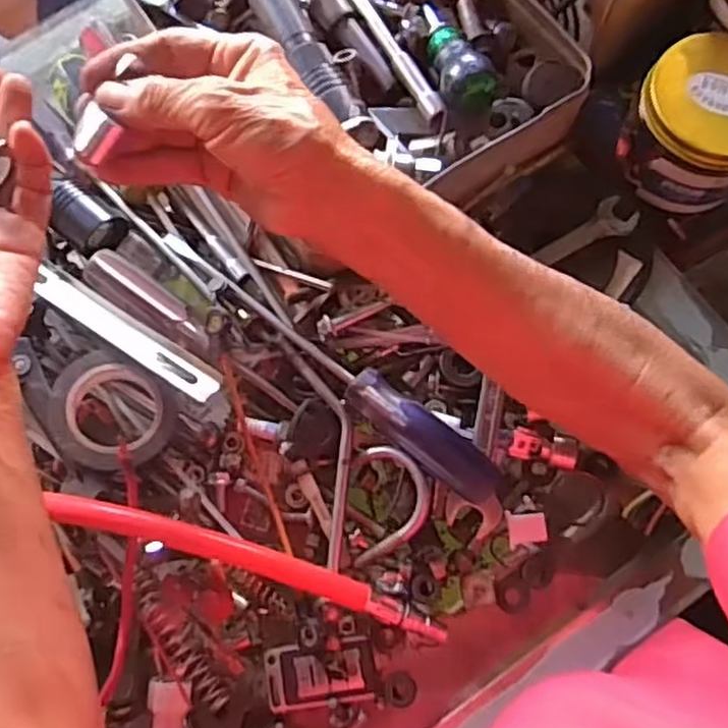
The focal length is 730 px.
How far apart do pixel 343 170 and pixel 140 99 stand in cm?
9.6

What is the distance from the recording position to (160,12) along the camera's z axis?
44.8cm

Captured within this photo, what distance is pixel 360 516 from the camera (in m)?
0.405

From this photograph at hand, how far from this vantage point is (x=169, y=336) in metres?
0.413

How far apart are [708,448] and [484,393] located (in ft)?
0.394

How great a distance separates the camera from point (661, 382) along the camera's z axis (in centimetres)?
32.8

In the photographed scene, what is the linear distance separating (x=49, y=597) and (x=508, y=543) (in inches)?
9.11

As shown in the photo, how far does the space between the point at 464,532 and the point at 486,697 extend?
88mm

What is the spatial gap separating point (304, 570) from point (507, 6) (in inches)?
14.19

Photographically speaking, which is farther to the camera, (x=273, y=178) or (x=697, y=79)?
(x=697, y=79)

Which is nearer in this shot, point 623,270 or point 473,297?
point 473,297

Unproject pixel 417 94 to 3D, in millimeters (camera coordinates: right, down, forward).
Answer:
(32, -159, 431)

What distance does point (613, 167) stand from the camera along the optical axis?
0.472 m

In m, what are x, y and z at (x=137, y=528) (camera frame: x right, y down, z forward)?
(-0.119, 0.087, 0.377)

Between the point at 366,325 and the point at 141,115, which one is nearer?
the point at 141,115

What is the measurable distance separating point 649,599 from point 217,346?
0.893 ft

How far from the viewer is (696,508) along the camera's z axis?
31.7cm

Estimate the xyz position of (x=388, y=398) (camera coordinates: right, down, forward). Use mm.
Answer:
(13, 19, 394)

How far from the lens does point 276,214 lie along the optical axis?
33.2 centimetres

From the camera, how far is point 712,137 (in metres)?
0.409

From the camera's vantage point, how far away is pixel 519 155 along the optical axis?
0.439 meters

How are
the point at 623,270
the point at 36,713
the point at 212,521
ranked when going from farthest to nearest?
the point at 623,270, the point at 212,521, the point at 36,713

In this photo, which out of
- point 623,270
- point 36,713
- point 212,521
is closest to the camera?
point 36,713
